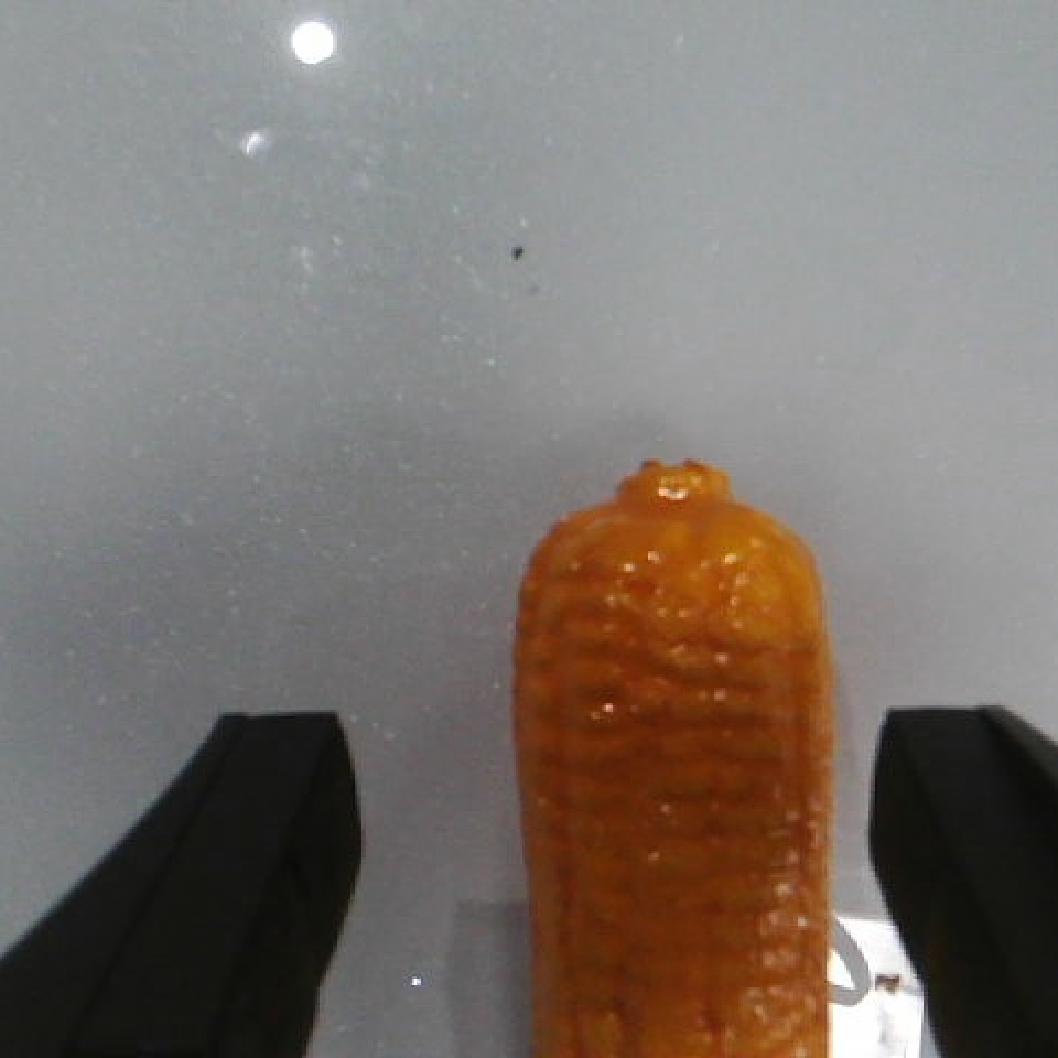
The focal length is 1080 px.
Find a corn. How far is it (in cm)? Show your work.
Position in the image: (671, 706)
Endpoints: (519, 760), (829, 760)
Size in the image = 829 - 519 = 310 px
Real size: about 3.9 cm
Depth = focal length * real size / size in the image = 1080 * 3.9 / 310 = 13.6 cm
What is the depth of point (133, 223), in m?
0.18
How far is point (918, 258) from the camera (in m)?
0.18
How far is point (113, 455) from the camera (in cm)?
17.9
